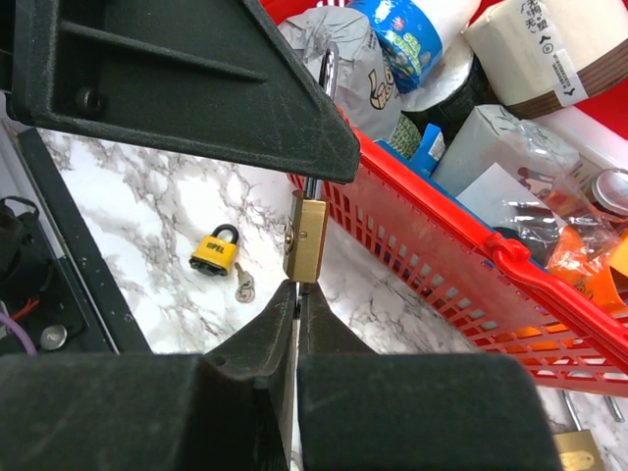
Tell me the distance between the camera and the spot at column 165, row 145. Round it. Use a full sentence. The spot at column 165, row 145 appears at a camera distance of 4 inches.
farther from camera: the spot at column 204, row 311 or the spot at column 310, row 314? Use a full sentence. Ranking the spot at column 204, row 311 and the spot at column 310, row 314 by depth, the farther comes out as the spot at column 204, row 311.
Please estimate how far the spot at column 333, row 239 lies from the spot at column 315, row 39. Round it. Use a full sentence. The estimated distance from the spot at column 315, row 39 to the spot at column 333, row 239 is 9 inches.
Determine whether the spot at column 56, row 304 is located at a distance greater than 9 inches from the camera. True or false? true
how far is the spot at column 204, row 311 from the spot at column 165, row 145 in real life
Round it. Use a full sentence. In the real scene, the spot at column 165, row 145 and the spot at column 204, row 311 are separated by 15 inches, point to point.
Compute the depth of the spot at column 322, row 176 in camera coordinates. Round it. Use a full sentence. Measured from the camera, the spot at column 322, row 176 is 4 inches away.
What is the depth value of the spot at column 315, row 39? Round it. Use a full sentence. The z-distance from the camera to the spot at column 315, row 39 is 13 inches.
